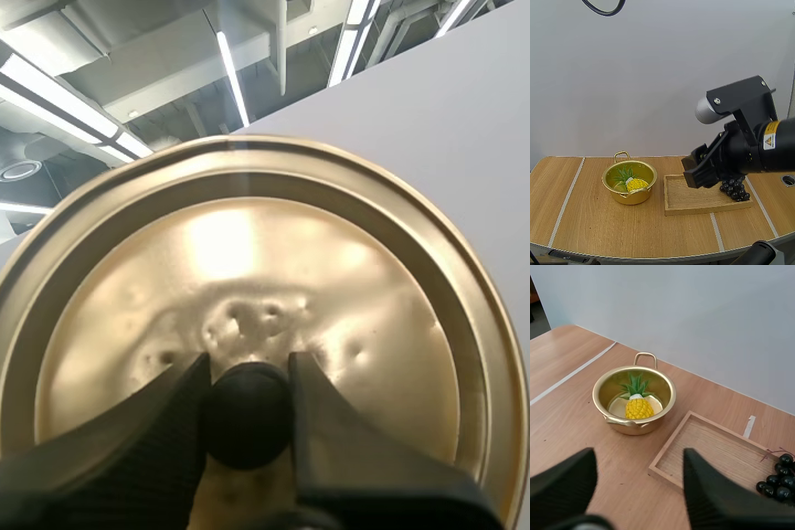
- straight-line distance the surface at <237, 303> to the lid at <266, 276>: 0.5 inches
- lens-to-lid at <266, 276> distance: 5.5 inches
- line length the surface at <260, 91> to the surface at <152, 70>: 32.9 inches
